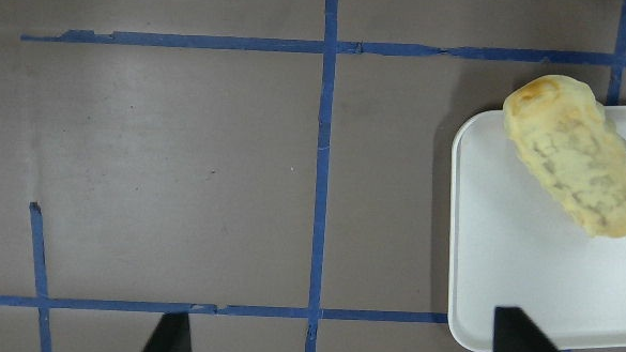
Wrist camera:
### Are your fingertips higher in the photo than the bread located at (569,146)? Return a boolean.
false

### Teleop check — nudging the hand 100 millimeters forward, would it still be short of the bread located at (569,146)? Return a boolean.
true

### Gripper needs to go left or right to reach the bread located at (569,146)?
right

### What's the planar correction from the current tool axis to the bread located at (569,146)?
right: 184 millimeters, then up: 30 millimeters

